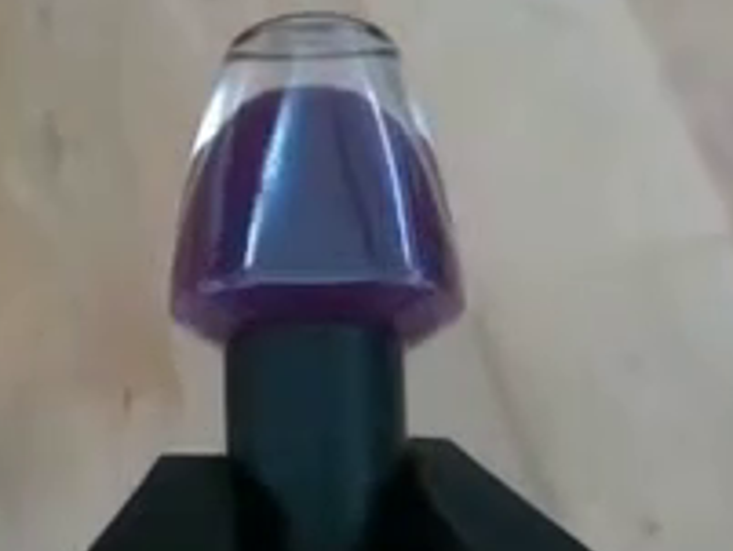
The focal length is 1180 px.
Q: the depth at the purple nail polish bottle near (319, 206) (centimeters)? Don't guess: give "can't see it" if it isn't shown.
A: I'd estimate 10.0 centimetres.
